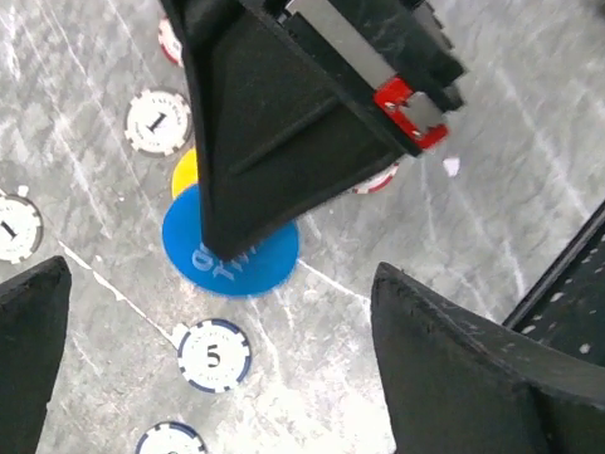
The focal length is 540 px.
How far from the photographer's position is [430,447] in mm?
106

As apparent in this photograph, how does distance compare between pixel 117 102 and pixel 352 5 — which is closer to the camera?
pixel 352 5

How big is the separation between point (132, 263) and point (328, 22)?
220 mm

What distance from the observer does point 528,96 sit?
30.4 centimetres

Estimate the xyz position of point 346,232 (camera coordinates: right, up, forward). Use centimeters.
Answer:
(2.3, -0.3, 30.3)

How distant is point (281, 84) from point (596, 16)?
0.774ft

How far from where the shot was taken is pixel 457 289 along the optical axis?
0.303 metres

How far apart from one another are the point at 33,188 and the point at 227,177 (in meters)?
0.187

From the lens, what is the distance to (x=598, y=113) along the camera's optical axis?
0.304 metres

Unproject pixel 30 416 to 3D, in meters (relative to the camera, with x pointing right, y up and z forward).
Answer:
(-0.061, -0.043, 0.117)

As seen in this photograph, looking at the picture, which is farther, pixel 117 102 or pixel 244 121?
pixel 117 102

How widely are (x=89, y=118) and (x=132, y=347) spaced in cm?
13.4

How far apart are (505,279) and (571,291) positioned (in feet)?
0.112

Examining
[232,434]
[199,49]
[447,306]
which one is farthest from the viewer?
[232,434]

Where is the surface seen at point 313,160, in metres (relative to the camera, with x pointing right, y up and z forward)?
(0.003, 0.020, 0.160)

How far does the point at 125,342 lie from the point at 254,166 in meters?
0.180

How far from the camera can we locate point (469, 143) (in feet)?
0.995

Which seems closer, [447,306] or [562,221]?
[447,306]

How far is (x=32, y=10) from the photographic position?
0.994ft

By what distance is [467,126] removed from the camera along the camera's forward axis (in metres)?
0.303

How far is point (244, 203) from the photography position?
6.89 inches

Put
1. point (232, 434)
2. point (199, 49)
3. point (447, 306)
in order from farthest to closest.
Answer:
point (232, 434)
point (199, 49)
point (447, 306)

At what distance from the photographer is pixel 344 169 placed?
0.154 m
